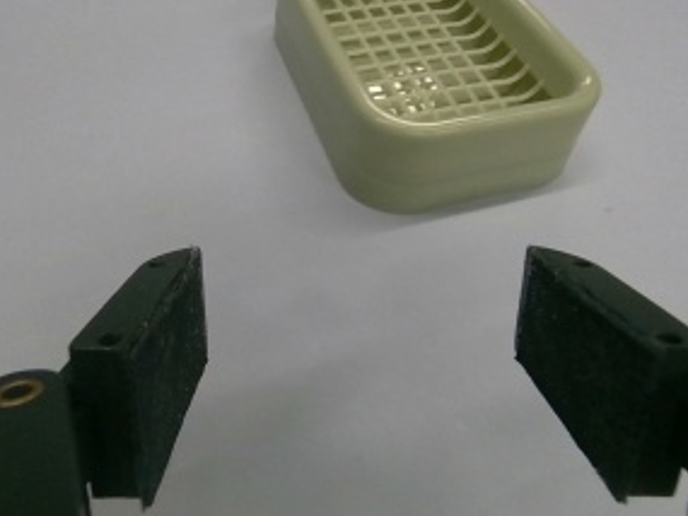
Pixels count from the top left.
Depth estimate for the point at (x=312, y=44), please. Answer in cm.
Roughly 18.0 cm

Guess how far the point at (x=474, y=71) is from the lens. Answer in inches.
Roughly 7.7 in

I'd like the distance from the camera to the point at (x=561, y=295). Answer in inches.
Roughly 3.5 in

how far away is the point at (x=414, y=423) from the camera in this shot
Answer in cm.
Roughly 13.3 cm

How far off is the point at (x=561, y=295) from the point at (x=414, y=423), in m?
Roughly 0.059 m

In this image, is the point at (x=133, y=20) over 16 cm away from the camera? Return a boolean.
True

